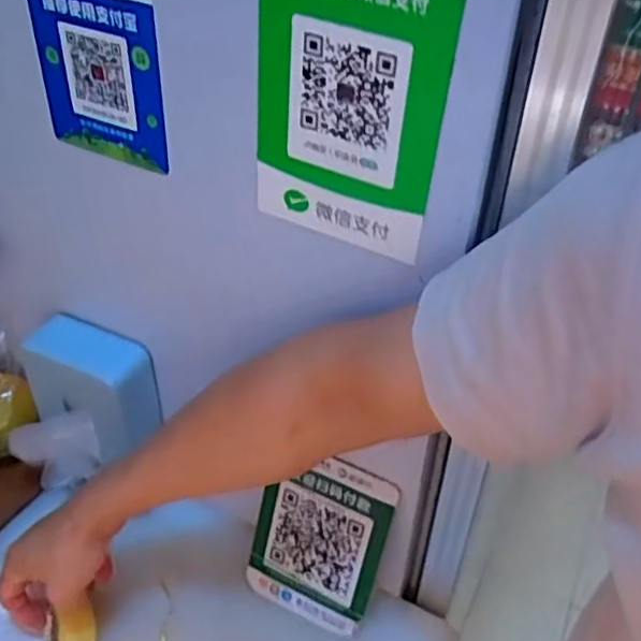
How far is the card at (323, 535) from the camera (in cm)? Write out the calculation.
Edges: (343, 459), (299, 615)
Physical size: about 14.4 cm
Apparent size = sqrt((343 - 299)^2 + (615 - 459)^2) = 162 px
Focal length: about 690 px
Distance = focal length * physical size / apparent size = 690 * 14.4 / 162 = 61.3 cm
